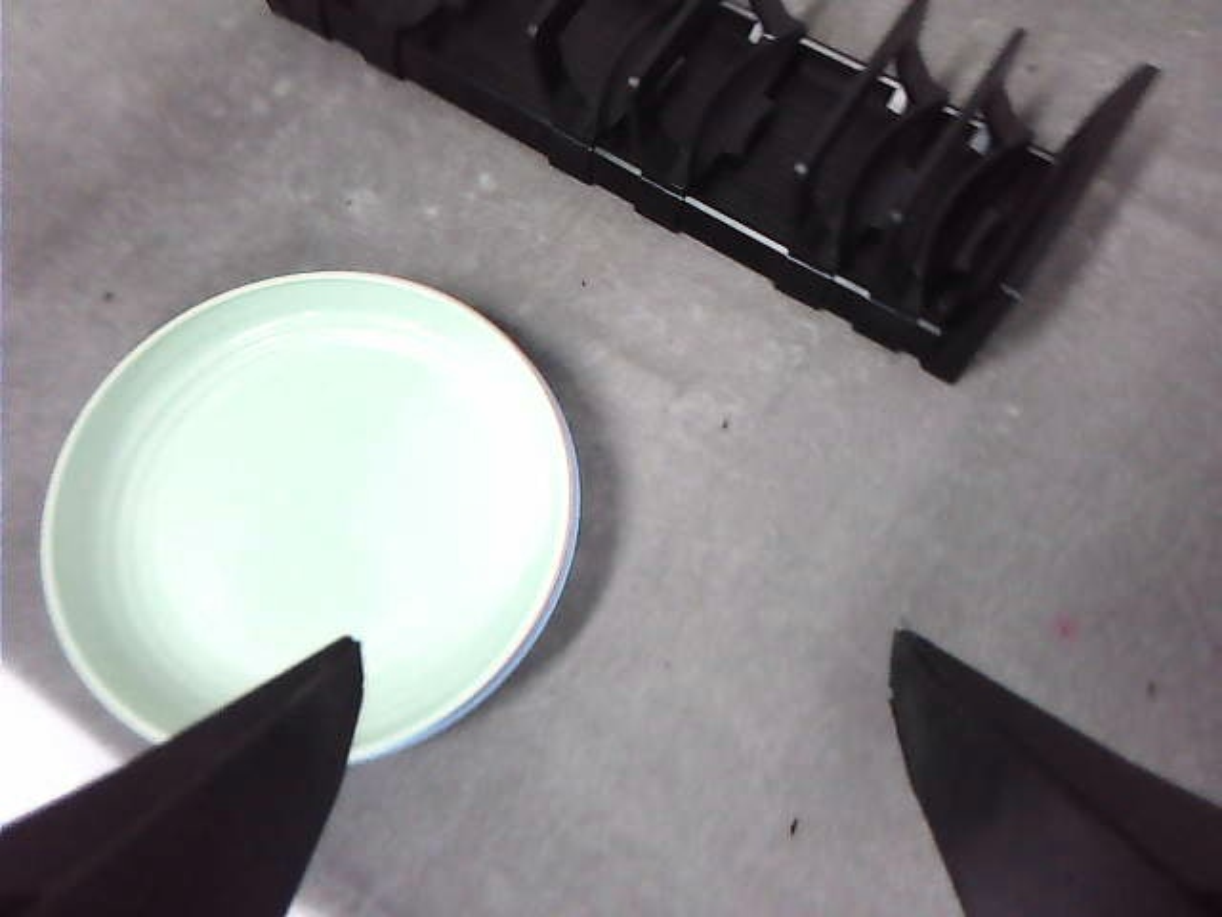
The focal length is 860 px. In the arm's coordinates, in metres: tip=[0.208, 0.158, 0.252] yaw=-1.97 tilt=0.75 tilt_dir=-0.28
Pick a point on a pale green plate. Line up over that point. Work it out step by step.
Pale green plate: at (329, 457)
Spot straight below the gripper: (686, 744)
Gap right in the image ≈ -0.151 m
Gap up in the image ≈ 0.116 m
Image right, in the arm's axes = (cos(yaw), sin(yaw)) = (cos(-1.97), sin(-1.97)) = (-0.389, -0.921)
Image up, in the arm's axes = (-sin(yaw), cos(yaw)) = (0.921, -0.389)
Move = gap right × image right + gap up × image up = -0.151 × (-0.389, -0.921) + 0.116 × (0.921, -0.389) = (0.166, 0.094) m
New position = tip + move = (0.208, 0.158) + (0.166, 0.094) = (0.374, 0.252) m
Length of the move = √(0.166² + 0.094²) = 0.191 m
Already lined up (within 0.02 m)? 0.191 ≥ 0.02, so no
